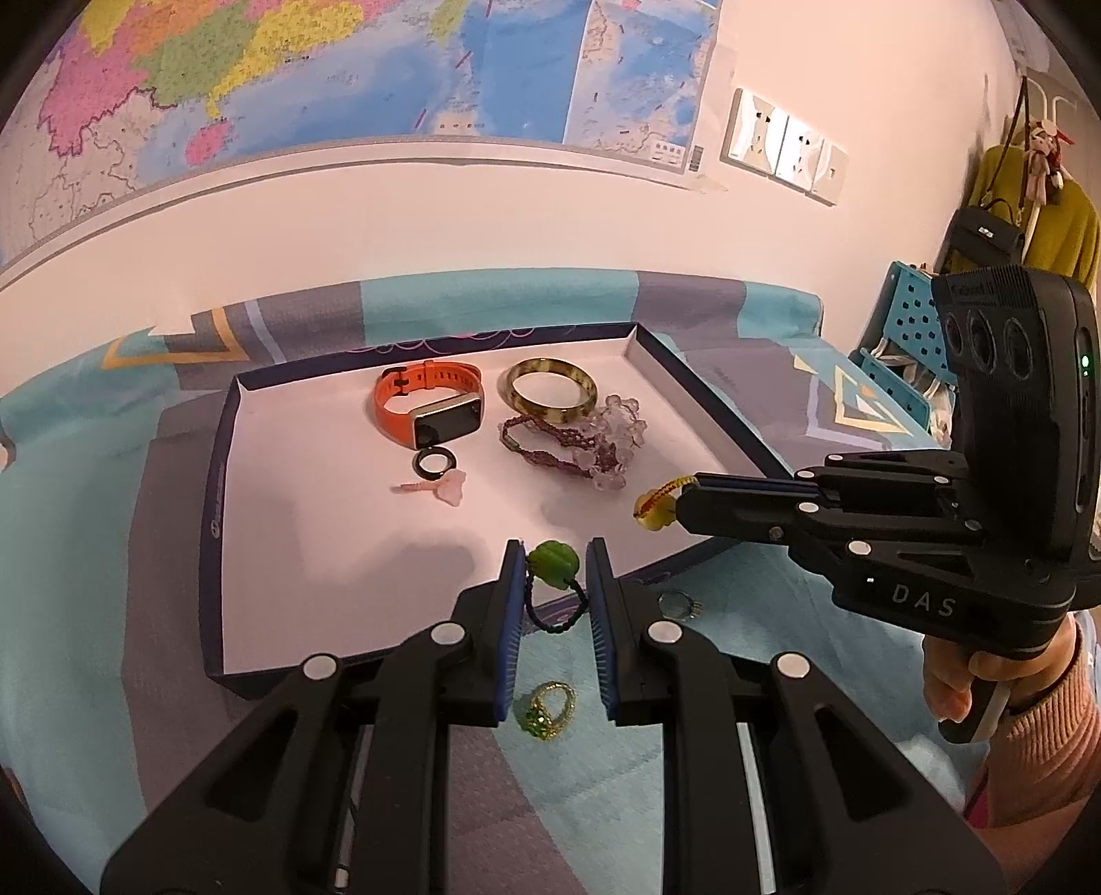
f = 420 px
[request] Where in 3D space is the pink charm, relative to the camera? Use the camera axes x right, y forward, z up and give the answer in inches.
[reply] [-2.1, 8.2, -0.8]
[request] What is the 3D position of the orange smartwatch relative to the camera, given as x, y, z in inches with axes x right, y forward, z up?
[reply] [-2.6, 8.6, 0.8]
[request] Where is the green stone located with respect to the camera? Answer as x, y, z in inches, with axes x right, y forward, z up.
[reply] [-0.1, 5.6, -4.1]
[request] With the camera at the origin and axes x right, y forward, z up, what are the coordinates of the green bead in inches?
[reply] [0.0, 4.8, -1.4]
